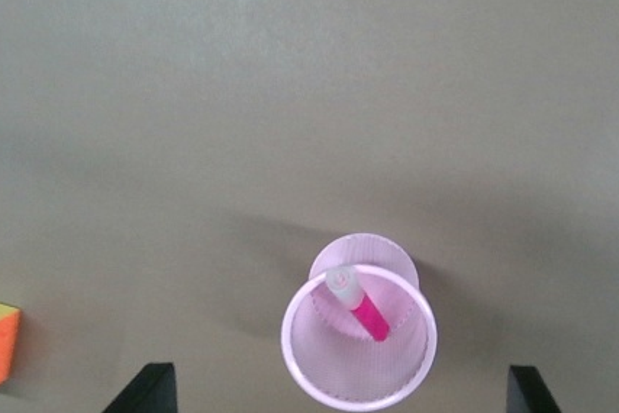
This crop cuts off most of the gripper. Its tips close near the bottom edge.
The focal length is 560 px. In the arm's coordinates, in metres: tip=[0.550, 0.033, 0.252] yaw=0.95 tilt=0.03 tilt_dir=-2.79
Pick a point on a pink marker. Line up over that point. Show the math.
Pink marker: at (339, 278)
Spot straight below the gripper: (372, 252)
Offset right in the picture ≈ -0.015 m
Offset up in the picture ≈ -0.001 m
Picture right, in the arm's axes = (cos(yaw), sin(yaw)) = (cos(0.95), sin(0.95)) = (0.582, 0.813)
Picture up, in the arm's axes = (-sin(yaw), cos(yaw)) = (-0.813, 0.582)
Move = offset right * picture right + offset up * picture up = -0.015 * (0.582, 0.813) + (-0.001) * (-0.813, 0.582) = (-0.008, -0.013) m
New position = tip + move = (0.550, 0.033) + (-0.008, -0.013) = (0.542, 0.020) m
Length of the move = sqrt((-0.008)^2 + (-0.013)^2) = 0.015 m
Already lined up (within 0.02 m)? 0.015 < 0.02, so yes
